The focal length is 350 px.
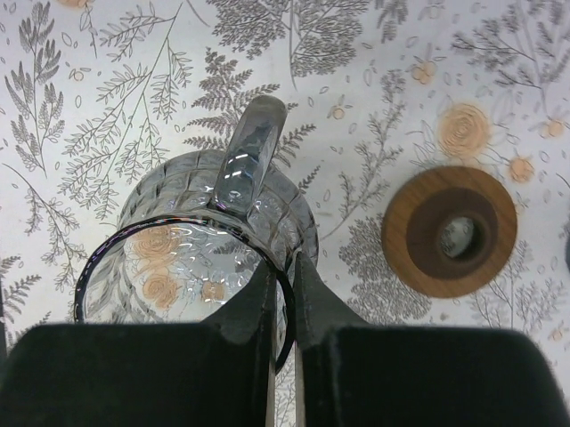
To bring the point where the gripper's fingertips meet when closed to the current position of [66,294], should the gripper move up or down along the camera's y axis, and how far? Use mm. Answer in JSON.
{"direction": "down", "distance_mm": 38}

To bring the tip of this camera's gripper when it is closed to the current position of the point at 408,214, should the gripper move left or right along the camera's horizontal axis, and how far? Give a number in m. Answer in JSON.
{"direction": "right", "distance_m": 0.088}

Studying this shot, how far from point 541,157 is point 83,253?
35.0 cm

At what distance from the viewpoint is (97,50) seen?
0.23 metres

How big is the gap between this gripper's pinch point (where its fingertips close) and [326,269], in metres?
0.12

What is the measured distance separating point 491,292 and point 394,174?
0.13 meters

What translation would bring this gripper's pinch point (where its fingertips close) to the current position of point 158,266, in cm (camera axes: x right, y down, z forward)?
(-8.1, 1.2, 7.2)

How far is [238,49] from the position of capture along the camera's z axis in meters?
0.24

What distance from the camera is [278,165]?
0.824 feet

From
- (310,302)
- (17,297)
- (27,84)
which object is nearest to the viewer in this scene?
(310,302)

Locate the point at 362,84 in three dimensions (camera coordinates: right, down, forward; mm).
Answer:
(52, -94, 244)

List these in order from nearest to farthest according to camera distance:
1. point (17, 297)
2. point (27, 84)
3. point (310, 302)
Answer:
point (310, 302)
point (27, 84)
point (17, 297)

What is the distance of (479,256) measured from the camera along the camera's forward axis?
25.3 centimetres

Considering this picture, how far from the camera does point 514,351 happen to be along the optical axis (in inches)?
1.23

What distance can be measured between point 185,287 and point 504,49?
0.28m

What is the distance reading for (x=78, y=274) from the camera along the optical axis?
0.26 meters

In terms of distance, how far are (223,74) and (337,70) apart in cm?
7.9

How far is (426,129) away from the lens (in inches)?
9.94

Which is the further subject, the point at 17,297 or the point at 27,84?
the point at 17,297

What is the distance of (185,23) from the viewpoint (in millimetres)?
231

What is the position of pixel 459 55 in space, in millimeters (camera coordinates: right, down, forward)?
(121, -115, 244)

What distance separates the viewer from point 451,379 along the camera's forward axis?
1.17 inches

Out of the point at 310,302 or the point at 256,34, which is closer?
the point at 310,302

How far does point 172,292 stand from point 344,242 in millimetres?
127

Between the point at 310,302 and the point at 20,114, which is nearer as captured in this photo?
the point at 310,302

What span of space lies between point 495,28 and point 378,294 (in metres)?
0.21

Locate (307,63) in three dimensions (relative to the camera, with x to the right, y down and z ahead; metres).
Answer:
(0.013, -0.106, 0.240)
